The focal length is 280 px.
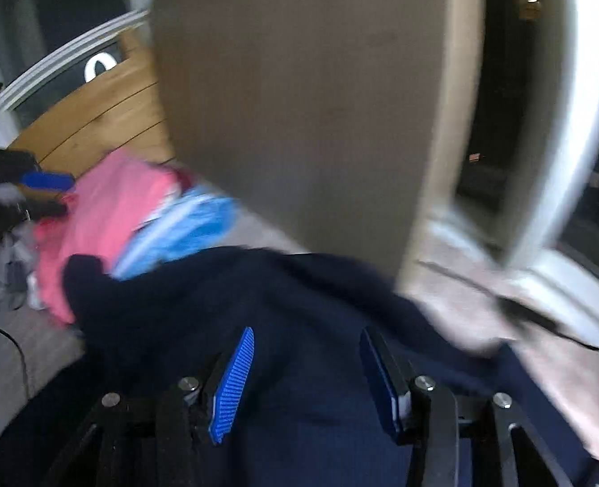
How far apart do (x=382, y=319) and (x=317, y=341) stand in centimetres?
5.3

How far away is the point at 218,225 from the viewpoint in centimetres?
31.0

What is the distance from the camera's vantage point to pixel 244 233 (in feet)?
1.053

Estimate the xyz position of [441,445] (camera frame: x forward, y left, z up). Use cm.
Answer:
(4.4, -3.2, -4.6)

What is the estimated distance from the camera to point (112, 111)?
41.5 centimetres

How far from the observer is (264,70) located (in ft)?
0.599

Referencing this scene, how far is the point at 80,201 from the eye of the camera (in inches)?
11.26

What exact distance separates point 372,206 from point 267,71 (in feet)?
0.429

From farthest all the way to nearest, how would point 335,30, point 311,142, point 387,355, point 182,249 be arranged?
1. point 182,249
2. point 311,142
3. point 335,30
4. point 387,355

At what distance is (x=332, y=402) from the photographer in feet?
0.538

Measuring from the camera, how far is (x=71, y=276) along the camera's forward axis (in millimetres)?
214

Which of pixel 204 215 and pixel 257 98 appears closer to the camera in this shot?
pixel 257 98

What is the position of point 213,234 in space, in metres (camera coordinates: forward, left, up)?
(0.306, 0.099, 0.011)

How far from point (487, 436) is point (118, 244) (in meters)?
0.315

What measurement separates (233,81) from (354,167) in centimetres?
15.2

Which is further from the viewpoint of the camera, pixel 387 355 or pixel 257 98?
pixel 257 98

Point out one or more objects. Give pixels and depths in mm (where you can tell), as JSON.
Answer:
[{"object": "pink garment", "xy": [112, 212], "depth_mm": 255}, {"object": "navy garment", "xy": [287, 431], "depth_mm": 150}, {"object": "black cable", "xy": [528, 315]}]

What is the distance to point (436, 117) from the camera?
108 mm
